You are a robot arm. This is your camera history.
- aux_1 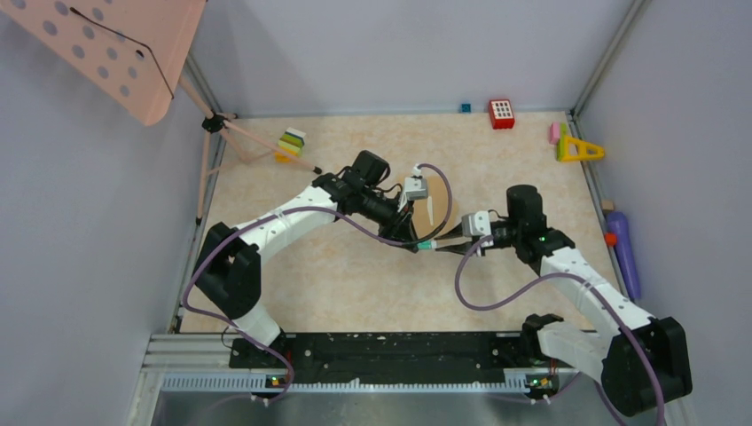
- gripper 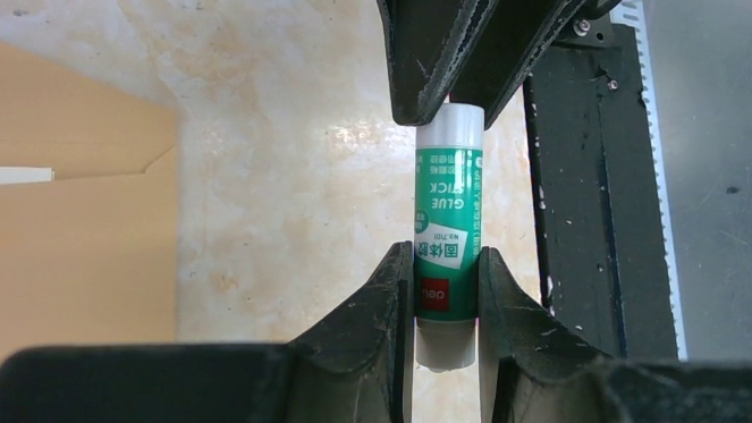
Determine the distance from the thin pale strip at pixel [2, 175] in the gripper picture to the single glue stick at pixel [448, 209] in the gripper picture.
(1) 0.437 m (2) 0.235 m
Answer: (2) 0.235 m
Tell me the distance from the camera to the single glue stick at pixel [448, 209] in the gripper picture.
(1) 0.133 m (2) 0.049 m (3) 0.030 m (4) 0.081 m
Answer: (1) 0.133 m
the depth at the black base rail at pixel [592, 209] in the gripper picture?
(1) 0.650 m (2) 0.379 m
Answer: (2) 0.379 m
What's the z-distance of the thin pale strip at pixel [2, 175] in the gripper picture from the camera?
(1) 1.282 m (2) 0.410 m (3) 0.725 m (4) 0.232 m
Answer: (4) 0.232 m
